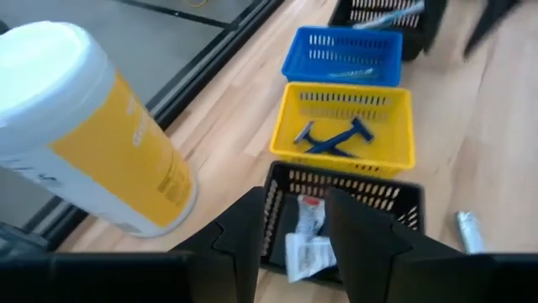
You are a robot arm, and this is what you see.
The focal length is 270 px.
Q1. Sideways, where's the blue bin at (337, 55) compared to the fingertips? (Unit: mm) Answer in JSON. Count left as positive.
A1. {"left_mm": -96}

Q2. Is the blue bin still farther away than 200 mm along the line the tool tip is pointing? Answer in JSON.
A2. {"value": true}

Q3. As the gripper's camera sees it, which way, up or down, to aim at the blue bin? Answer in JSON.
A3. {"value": "up"}

